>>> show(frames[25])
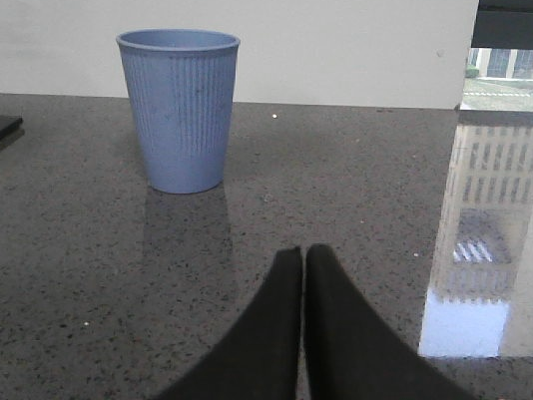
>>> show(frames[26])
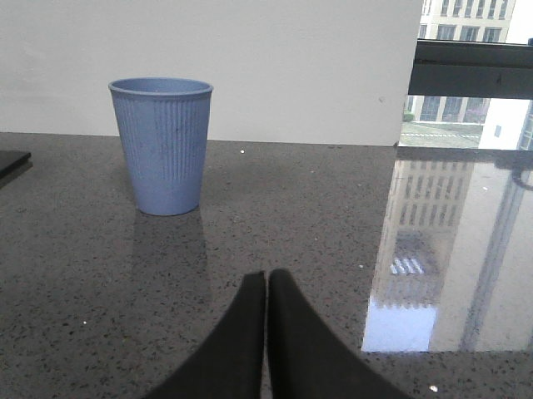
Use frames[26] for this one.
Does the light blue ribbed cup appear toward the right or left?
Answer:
left
